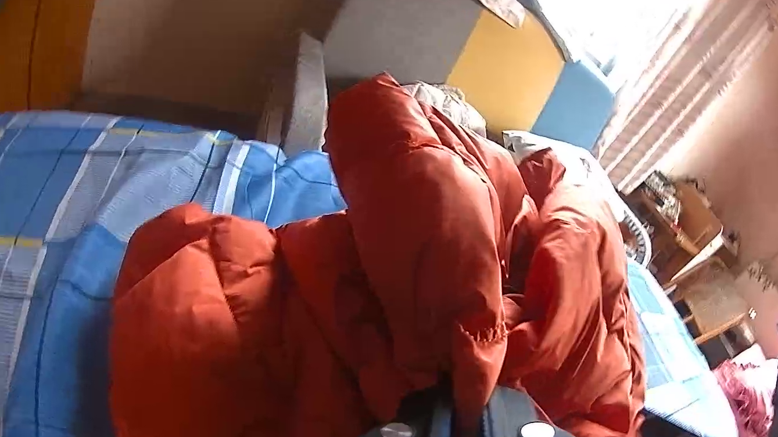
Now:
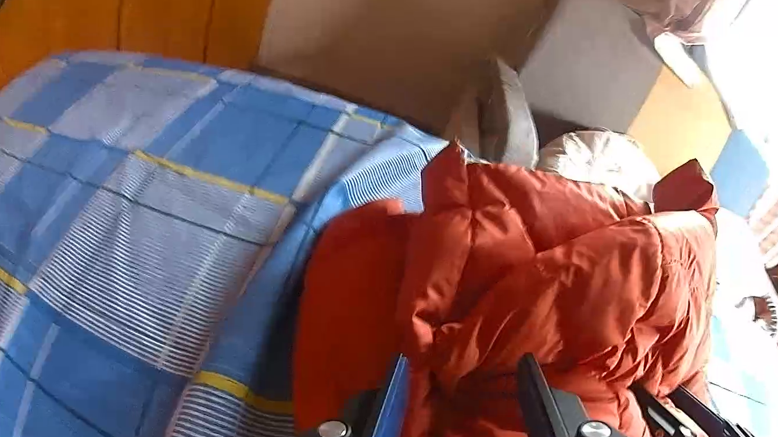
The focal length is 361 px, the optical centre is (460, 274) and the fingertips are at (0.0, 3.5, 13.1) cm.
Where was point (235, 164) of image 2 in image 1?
[5, 217]
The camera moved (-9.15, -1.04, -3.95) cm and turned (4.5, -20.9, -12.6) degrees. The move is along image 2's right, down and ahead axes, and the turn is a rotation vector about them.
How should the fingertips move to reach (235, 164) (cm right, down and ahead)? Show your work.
Match in image 1: (5, 217)
Lens distortion: too large to triangulate
Depth by eye: about 24.7 cm
Right of the camera: about -18.7 cm
Down from the camera: about -9.1 cm
From the fingertips = (right, down, depth) - fingertips = (-18.7, -9.1, 24.7) - (0.0, 3.5, 13.1) = (-18.7, -12.6, 11.6) cm
Between the fingers? no
